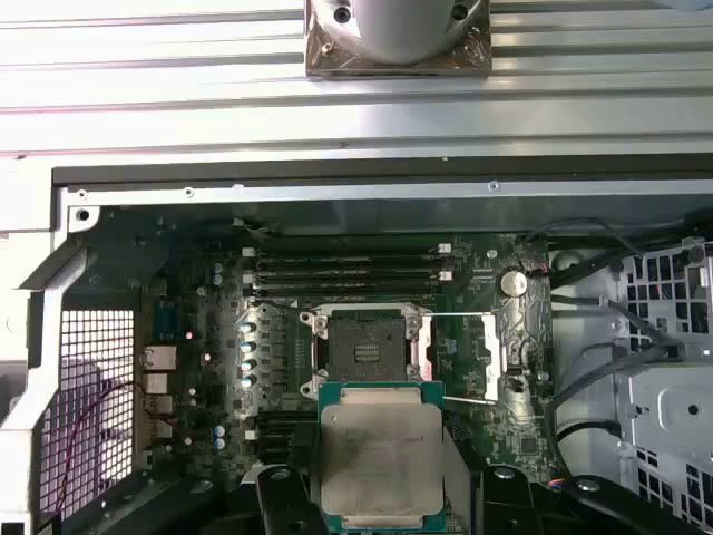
Query: Depth reading at the cpu seen at <382, 457>?
Result: 15.3 centimeters from the camera.
Query: Point <396, 501> further away than the green motherboard seen at <185, 294>? True or false?
Result: False
Query: I'm wondering how far the cpu seen at <382, 457> is from point <467, 56>.
Result: ~33.8 centimeters
Query: Is the distance from the camera to point <624, 219> smaller than the distance from the camera to point <146, 136>? True or false?
Result: True
Query: Distance of point <467, 56> from the lens?
Result: Approximately 36.9 centimeters.
